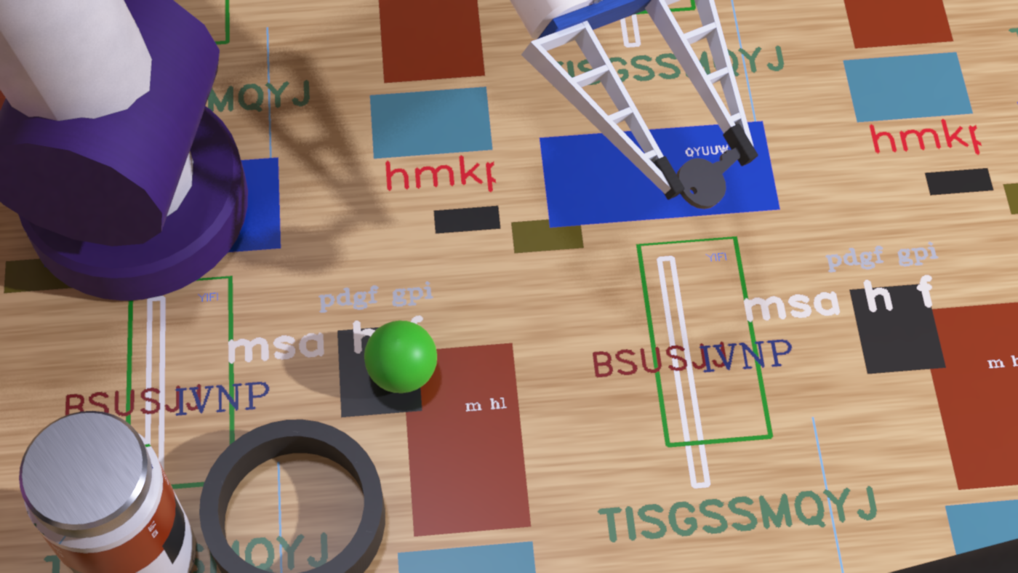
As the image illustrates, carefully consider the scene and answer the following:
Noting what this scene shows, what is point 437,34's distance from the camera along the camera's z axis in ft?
3.35

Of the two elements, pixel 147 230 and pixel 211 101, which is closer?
pixel 147 230

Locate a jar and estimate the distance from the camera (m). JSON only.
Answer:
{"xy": [104, 498], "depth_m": 0.743}

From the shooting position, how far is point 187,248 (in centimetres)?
91.0

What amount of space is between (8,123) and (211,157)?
13.8cm

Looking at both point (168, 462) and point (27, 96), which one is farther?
point (168, 462)

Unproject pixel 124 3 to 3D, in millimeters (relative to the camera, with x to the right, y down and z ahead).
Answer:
(-194, -143, 825)

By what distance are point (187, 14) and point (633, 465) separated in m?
0.34

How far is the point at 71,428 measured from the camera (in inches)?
29.89

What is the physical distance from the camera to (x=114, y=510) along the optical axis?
74.0cm

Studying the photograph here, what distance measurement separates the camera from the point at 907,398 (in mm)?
905

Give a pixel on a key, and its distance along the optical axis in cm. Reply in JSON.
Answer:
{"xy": [705, 179], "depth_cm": 80.7}

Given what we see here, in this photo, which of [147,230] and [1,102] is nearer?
[147,230]

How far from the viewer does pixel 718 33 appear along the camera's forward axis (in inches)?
33.03

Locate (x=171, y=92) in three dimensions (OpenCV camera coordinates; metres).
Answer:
(-0.176, -0.101, 0.853)

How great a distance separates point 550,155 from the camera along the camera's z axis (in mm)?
980

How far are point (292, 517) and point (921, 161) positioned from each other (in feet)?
1.40

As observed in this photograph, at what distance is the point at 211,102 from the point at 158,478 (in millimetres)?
307

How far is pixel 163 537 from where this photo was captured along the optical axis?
79.2 centimetres
